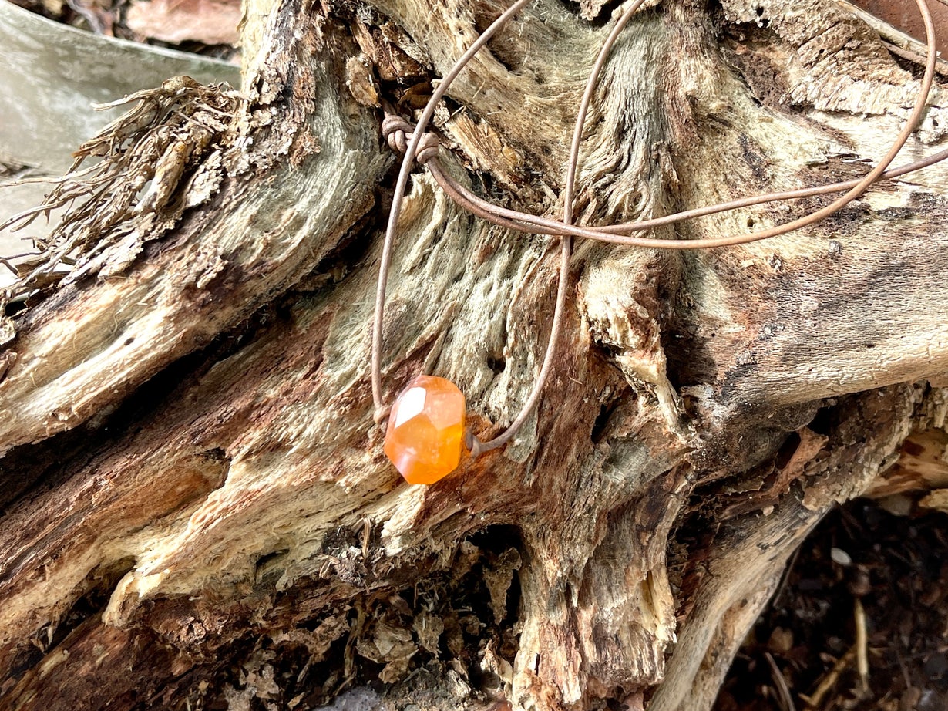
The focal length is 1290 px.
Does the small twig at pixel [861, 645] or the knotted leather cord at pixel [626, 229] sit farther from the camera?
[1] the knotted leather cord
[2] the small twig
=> [2]
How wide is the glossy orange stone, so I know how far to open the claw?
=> 1.6cm
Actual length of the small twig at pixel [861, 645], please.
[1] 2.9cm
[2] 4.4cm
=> [1]
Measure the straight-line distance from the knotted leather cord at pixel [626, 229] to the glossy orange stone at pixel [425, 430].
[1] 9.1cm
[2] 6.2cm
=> [2]
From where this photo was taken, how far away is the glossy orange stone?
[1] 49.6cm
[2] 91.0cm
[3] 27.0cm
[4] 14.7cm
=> [3]
